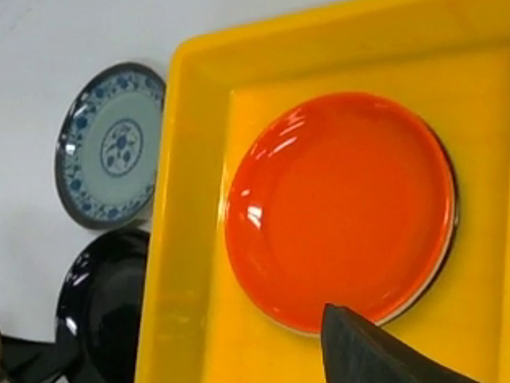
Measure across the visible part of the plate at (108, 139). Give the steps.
True size ≈ 14.6 cm
Edge pixels: (99, 227), (116, 66)
Size in pixels = √((116 - 99)² + (227 - 66)²) = 162 px
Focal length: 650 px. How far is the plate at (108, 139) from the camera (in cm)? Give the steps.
Distance from the camera = focal length × true size / size in pixels = 650 × 14.6 / 162 = 58.6 cm
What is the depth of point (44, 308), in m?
0.618
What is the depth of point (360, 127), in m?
0.392
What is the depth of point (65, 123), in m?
0.614
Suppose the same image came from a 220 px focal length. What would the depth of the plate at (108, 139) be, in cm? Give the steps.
Distance from the camera = focal length × true size / size in pixels = 220 × 14.6 / 162 = 19.8 cm
